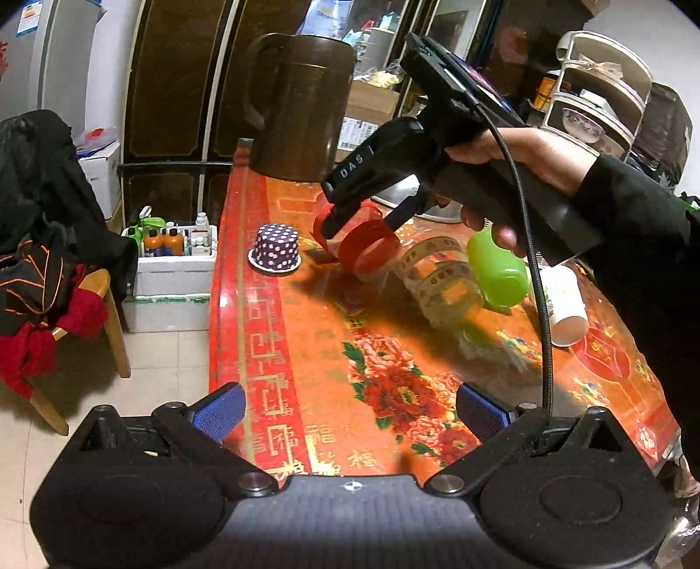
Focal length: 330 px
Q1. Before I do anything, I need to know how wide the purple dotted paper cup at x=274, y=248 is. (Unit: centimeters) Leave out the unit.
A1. 4.6

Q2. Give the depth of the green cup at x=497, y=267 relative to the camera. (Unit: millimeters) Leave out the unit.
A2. 328

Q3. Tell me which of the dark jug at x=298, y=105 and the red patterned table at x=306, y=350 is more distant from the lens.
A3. dark jug

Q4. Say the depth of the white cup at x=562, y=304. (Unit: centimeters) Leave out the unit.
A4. 30.9

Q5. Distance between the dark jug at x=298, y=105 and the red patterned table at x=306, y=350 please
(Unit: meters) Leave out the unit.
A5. 0.416

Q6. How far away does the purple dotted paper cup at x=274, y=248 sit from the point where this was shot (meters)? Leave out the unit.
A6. 0.282

